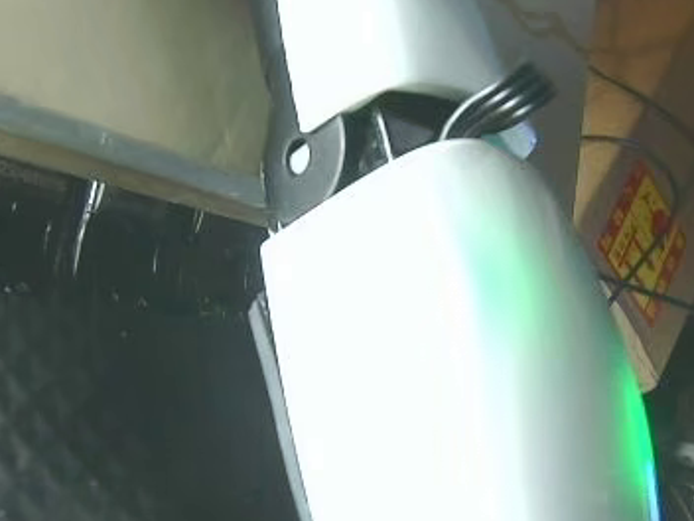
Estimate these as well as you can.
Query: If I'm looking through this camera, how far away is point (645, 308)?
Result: 55.6 cm from the camera.
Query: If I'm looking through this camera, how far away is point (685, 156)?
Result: 59.5 cm from the camera.
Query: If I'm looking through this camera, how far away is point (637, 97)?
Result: 57.7 cm from the camera.
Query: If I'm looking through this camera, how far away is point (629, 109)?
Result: 56.9 cm from the camera.
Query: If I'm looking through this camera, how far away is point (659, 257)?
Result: 56.8 cm from the camera.
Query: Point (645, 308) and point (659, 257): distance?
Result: Estimated: 4.8 cm.
